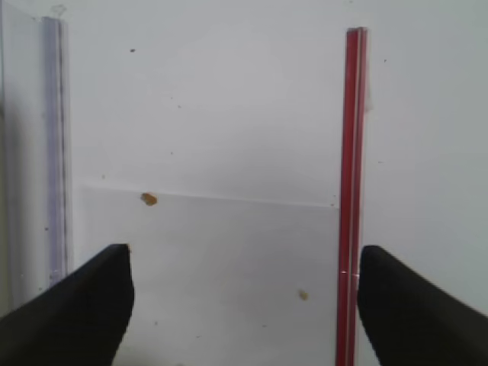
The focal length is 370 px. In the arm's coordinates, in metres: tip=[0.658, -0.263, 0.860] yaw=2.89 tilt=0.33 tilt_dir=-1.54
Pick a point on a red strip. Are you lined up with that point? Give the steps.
Red strip: at (354, 83)
Where the gripper would land: (259, 220)
Error right in the image ~ 0.050 m
Error up in the image ~ 0.075 m
Image right, in the arm's axes = (cos(yaw), sin(yaw)) = (cos(2.89), sin(2.89)) = (-0.969, 0.249)
Image up, in the arm's axes = (-sin(yaw), cos(yaw)) = (-0.249, -0.969)
Move = error right * image right + error up * image up = 0.050 * (-0.969, 0.249) + 0.075 * (-0.249, -0.969) = (-0.067, -0.060) m
New position = tip + move = (0.658, -0.263) + (-0.067, -0.060) = (0.591, -0.323) m
Length of the move = sqrt((-0.067)**2 + (-0.060)**2) = 0.090 m
Lined up (within 0.02 m)? 0.090 >= 0.02, so no
